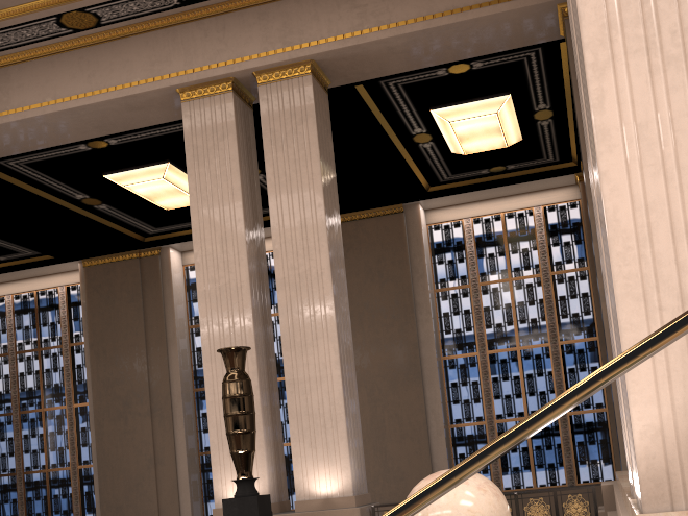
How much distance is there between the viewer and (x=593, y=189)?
5.01 metres

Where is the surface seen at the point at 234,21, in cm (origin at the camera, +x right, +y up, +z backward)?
(-135, 287, -1175)

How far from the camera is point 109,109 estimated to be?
40.5ft

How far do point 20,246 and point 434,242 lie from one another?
831 cm

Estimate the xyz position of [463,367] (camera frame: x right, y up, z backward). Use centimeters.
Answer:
(231, -211, -1765)

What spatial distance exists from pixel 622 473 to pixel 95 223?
1168 cm

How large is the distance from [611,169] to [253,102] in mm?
9170

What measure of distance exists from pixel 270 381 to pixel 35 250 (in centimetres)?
905

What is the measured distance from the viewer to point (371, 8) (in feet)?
37.0

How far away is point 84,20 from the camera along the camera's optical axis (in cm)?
1187

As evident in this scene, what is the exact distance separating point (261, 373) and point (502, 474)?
7.69 metres

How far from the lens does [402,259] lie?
58.1ft

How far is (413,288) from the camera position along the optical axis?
17.6m

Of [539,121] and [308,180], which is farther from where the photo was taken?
[539,121]

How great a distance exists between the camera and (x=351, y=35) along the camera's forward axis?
1126 centimetres

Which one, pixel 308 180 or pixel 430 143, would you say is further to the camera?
pixel 430 143

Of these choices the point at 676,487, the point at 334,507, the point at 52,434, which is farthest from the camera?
the point at 52,434

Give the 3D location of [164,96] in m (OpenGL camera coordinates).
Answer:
(-2.30, 2.04, -12.11)

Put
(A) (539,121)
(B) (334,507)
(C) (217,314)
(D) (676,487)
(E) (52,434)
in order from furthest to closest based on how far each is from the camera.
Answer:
(E) (52,434)
(A) (539,121)
(C) (217,314)
(B) (334,507)
(D) (676,487)

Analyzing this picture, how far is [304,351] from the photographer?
10.8m

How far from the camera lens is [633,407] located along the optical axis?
364 cm

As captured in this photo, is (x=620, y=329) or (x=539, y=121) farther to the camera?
(x=539, y=121)

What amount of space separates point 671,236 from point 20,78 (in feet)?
34.7
